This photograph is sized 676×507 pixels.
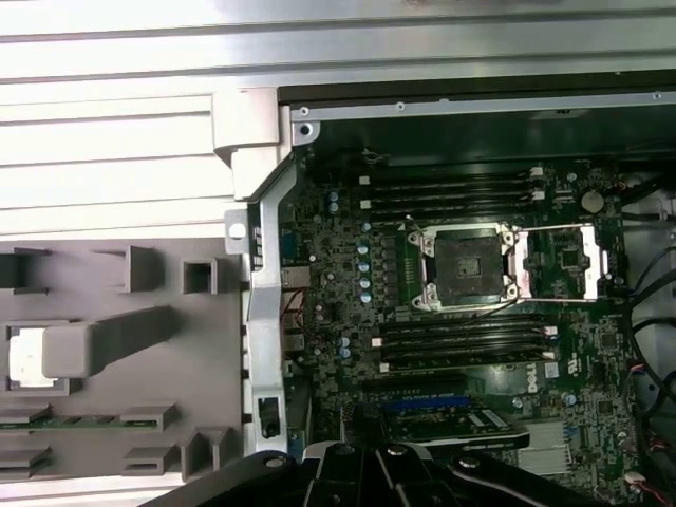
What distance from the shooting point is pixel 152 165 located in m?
0.381

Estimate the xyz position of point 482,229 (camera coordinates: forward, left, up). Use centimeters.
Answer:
(36.4, -12.7, 2.4)

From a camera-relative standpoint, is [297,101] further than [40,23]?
No

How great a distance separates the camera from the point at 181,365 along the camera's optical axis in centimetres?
37.1

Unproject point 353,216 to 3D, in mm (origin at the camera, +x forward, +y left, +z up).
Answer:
(362, -15, 36)

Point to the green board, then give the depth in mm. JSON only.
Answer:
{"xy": [329, 265], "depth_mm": 362}

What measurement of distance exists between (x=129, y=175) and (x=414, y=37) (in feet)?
0.962

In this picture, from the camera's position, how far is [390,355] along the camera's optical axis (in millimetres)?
356

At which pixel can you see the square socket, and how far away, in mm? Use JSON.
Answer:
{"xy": [465, 265], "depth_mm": 363}

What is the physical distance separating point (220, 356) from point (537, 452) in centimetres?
28.8

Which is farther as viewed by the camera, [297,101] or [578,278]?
[578,278]

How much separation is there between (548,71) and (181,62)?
1.126 ft

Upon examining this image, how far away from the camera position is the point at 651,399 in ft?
1.233

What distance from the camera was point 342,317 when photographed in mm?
361

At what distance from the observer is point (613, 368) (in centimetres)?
36.7

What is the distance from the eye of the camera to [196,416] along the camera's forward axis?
0.370m

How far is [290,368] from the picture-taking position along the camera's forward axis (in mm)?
340

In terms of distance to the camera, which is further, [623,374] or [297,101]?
[623,374]

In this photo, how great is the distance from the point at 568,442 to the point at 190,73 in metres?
0.473
